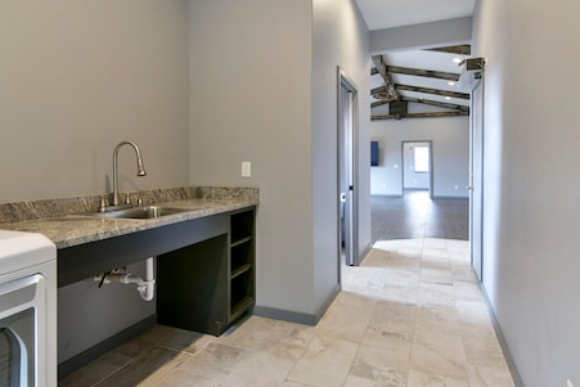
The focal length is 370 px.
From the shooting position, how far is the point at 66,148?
1907 mm

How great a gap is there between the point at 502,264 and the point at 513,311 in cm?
47

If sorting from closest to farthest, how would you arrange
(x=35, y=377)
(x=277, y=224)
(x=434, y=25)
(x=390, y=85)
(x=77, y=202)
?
(x=35, y=377) < (x=77, y=202) < (x=277, y=224) < (x=434, y=25) < (x=390, y=85)

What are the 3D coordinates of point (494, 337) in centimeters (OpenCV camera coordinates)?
(134, 95, 270)

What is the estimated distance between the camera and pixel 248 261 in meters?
2.88

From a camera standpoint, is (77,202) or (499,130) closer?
(77,202)

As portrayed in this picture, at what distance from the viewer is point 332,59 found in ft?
10.5

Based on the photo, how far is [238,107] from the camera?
2806 millimetres

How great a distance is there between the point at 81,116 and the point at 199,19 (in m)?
1.39

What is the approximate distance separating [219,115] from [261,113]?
36 cm

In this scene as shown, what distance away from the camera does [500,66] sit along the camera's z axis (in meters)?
2.65

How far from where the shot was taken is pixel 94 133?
2.07 metres

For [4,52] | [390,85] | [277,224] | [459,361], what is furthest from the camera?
[390,85]

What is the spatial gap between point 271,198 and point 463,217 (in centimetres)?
677

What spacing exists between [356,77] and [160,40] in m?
2.39

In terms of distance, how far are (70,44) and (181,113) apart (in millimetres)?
1035

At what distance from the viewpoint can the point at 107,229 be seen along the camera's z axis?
4.91 feet

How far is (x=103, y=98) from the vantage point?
6.93ft

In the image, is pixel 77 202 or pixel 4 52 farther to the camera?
pixel 77 202

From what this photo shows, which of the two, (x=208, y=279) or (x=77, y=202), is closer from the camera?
(x=77, y=202)

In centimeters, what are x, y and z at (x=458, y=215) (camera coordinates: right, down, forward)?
(370, 46, 880)

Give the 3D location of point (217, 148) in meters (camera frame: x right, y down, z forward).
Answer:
(-0.58, -0.36, 2.89)

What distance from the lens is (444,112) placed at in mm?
12645
